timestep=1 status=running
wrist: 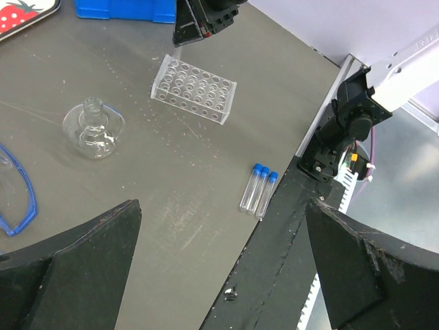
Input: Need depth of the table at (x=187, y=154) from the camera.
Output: 0.460 metres.
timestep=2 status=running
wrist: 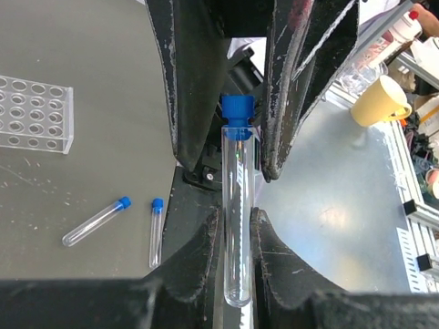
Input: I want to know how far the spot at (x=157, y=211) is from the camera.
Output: 0.447 metres.
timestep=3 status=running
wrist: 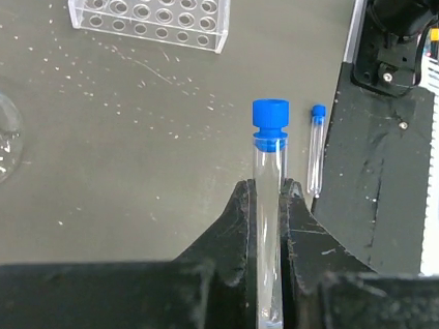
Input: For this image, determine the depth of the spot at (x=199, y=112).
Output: 0.367 metres.
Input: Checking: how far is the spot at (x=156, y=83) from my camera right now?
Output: 0.366 metres.
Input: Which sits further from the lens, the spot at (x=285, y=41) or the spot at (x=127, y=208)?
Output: The spot at (x=285, y=41).
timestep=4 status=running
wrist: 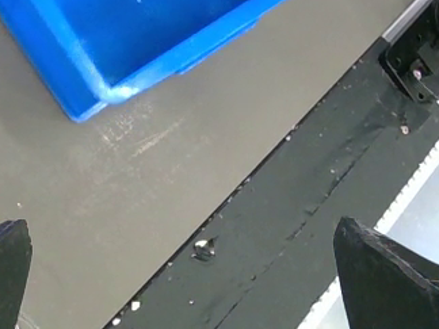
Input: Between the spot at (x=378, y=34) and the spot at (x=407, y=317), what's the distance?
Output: 0.452 metres.
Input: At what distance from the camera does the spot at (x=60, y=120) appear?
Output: 0.362 metres.
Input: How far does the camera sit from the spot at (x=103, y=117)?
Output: 0.377 metres.
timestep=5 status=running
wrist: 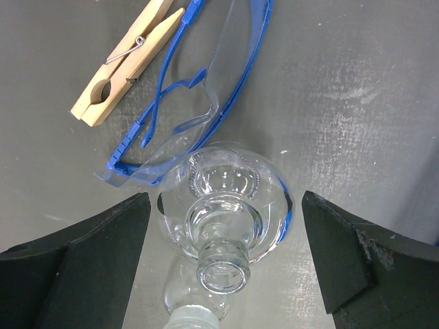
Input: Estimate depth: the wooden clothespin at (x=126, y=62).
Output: 0.148 metres.
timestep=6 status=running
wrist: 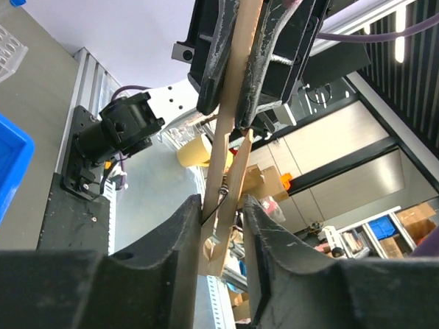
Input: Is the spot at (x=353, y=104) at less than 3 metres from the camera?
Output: Nope.
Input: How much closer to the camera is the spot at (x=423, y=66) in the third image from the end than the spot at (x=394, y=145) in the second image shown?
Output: 0.360 metres.
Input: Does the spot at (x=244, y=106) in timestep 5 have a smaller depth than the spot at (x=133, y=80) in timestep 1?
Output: Yep.
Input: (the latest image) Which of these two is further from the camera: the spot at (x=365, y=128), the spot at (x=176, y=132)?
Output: The spot at (x=365, y=128).
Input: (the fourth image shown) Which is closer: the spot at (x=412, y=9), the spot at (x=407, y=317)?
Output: The spot at (x=407, y=317).
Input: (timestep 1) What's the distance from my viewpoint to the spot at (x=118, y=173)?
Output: 0.411 metres.
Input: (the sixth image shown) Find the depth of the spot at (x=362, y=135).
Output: 4.267 metres.
